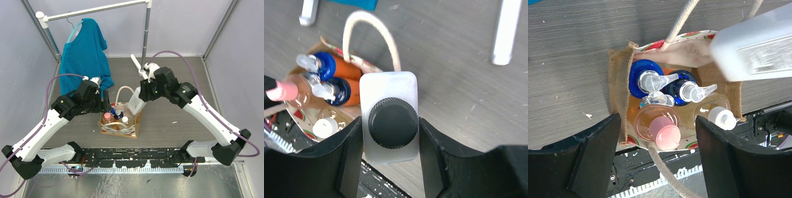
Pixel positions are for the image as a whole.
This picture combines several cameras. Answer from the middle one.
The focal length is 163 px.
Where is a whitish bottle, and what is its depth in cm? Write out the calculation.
Position in the image: (388, 84)
Edges: (387, 71), (392, 162)
Apparent size = √((392 − 387)² + (162 − 71)²) = 91 px
True size ≈ 7.3 cm
Depth = focal length × true size / apparent size = 163 × 7.3 / 91 = 13.1 cm
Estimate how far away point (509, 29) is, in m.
0.327
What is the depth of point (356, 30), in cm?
42.9
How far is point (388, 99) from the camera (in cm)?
11.7
